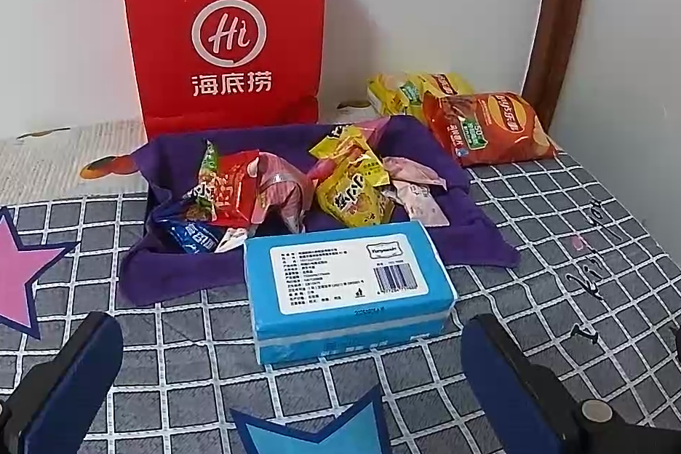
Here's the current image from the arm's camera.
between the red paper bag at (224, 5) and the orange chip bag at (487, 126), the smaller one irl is the orange chip bag.
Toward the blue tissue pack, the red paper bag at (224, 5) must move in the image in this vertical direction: down.
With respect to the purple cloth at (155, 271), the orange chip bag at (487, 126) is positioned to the right in the frame.
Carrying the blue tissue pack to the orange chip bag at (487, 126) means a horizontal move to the right in the frame.
